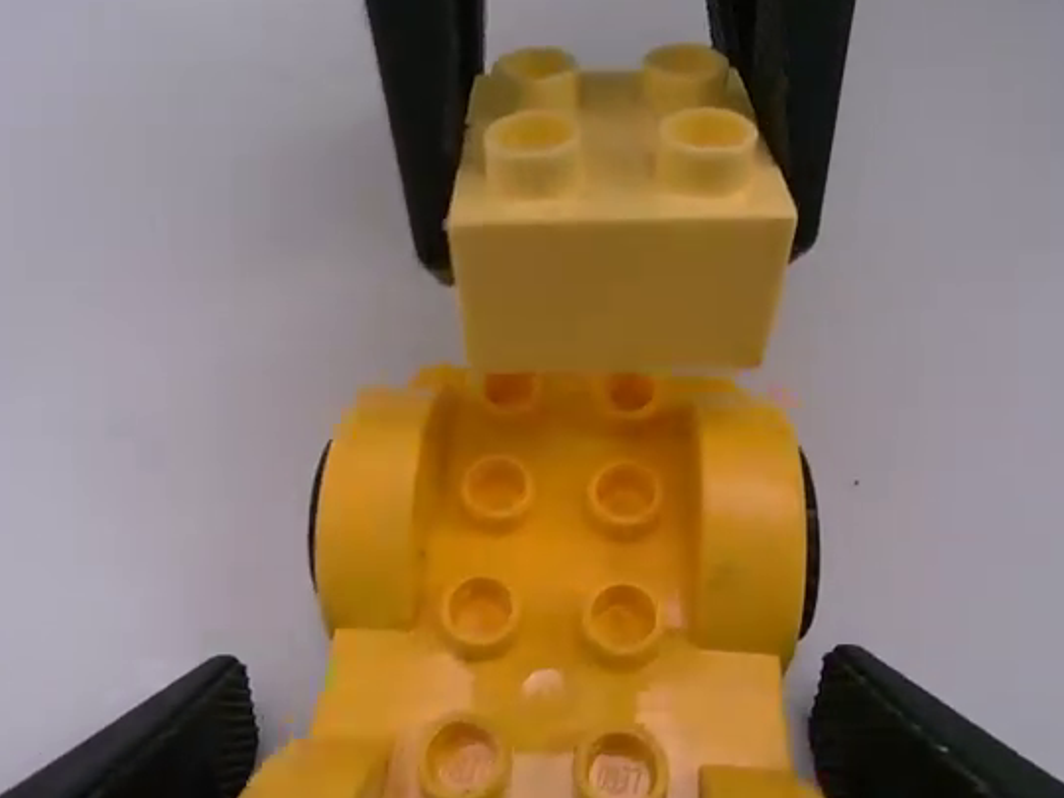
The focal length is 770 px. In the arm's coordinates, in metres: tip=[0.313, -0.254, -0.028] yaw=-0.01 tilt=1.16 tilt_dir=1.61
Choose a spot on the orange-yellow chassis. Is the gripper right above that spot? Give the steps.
Orange-yellow chassis: at (544, 665)
Spot straight below the gripper: (535, 694)
Offset right in the image: about 0.003 m
Offset up in the image: about -0.001 m
Image right, in the arm's axes = (cos(yaw), sin(yaw)) = (cos(-0.01), sin(-0.01)) = (1.000, -0.010)
Image up, in the arm's axes = (-sin(yaw), cos(yaw)) = (0.010, 1.000)
Move = offset right * image right + offset up * image up = 0.003 * (1.000, -0.010) + (-0.001) * (0.010, 1.000) = (0.003, -0.001) m
Goal = tip + move = (0.313, -0.254) + (0.003, -0.001) = (0.316, -0.255) m
Distance to move = sqrt(0.003^2 + (-0.001)^2) = 0.003 m
Lined up (within 0.02 m)? 0.003 < 0.02, so yes
